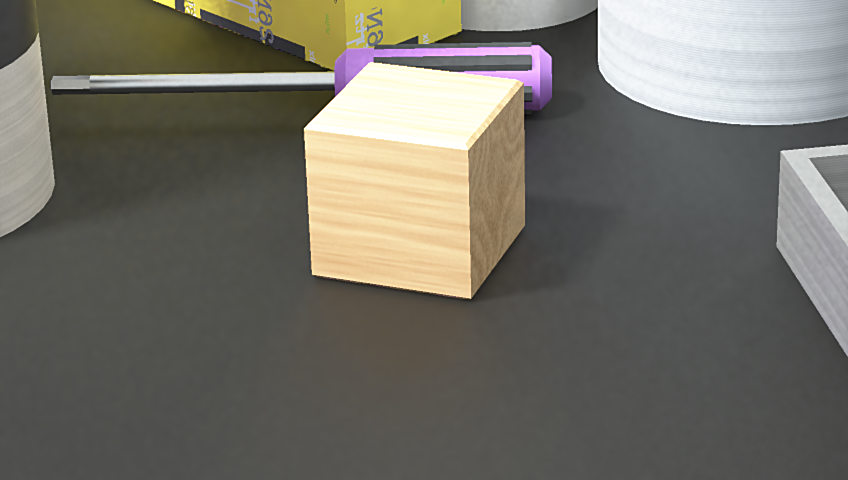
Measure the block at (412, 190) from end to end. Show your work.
Actual span: about 5.2 cm
Opposite edges: (401, 289), (427, 69)
Apparent span = sqrt((427 - 401)^2 + (289 - 69)^2) = 222 px
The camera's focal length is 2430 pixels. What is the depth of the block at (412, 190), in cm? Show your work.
Depth = focal length * actual span / apparent span = 2430 * 5.2 / 222 = 56.9 cm
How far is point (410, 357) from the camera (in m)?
0.51
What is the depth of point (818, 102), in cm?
60.6
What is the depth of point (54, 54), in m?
0.66
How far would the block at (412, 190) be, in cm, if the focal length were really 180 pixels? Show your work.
Depth = focal length * actual span / apparent span = 180 * 5.2 / 222 = 4.2 cm
